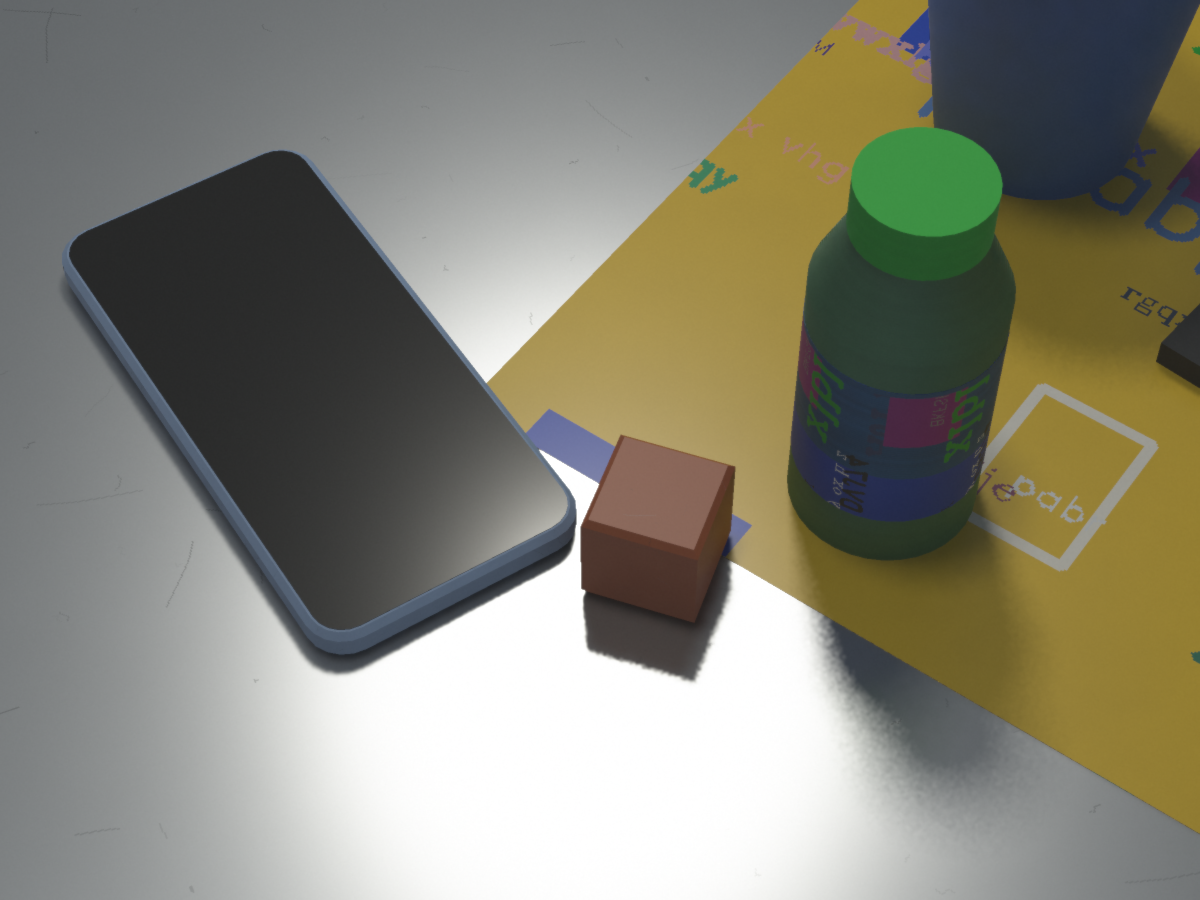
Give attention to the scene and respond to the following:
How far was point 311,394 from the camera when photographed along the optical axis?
1.922 feet

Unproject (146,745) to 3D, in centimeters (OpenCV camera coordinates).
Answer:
(-9.7, 6.3, 53.8)

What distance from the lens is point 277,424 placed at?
1.904ft

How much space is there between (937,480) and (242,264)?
180mm

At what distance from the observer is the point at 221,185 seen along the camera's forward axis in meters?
0.627

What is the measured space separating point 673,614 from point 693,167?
13.9cm

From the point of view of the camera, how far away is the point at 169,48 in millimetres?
668

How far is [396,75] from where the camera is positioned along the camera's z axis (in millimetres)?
662

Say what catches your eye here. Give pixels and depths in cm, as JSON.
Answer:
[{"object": "phone", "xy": [318, 400], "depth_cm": 58.5}, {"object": "bottle", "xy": [902, 349], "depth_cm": 51.1}]

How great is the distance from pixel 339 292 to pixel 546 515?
0.083 meters

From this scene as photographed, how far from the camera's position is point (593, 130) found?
0.650 meters

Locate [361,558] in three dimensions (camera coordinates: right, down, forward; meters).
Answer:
(-0.053, 0.024, 0.557)

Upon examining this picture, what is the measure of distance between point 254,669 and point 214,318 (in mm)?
95

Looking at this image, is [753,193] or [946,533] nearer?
[946,533]

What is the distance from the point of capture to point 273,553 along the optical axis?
55.8cm

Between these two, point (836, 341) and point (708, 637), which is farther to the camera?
point (708, 637)

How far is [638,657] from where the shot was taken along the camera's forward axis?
0.552 m

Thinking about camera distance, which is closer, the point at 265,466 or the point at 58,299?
the point at 265,466
